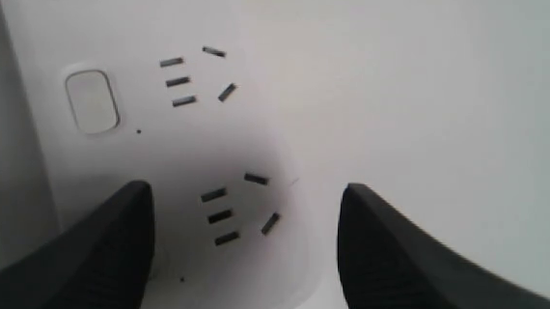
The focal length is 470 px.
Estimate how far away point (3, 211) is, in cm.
14.8
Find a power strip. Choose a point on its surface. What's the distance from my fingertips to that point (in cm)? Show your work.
Where the fingertips would meet: at (246, 242), depth ≈ 12.0 cm
Power strip: at (135, 63), depth ≈ 14.3 cm
Ahead = object depth - fingertip depth = 14.3 - 12.0 = 2.3 cm
Right of the fingertips ≈ -3.3 cm
Down from the fingertips ≈ -4.7 cm
Distance = sqrt(ahead^2 + right^2 + down^2) = sqrt(2.3^2 + (-3.3)^2 + (-4.7)^2) = 6.2 cm
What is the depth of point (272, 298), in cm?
14.0
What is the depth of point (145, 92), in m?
0.14
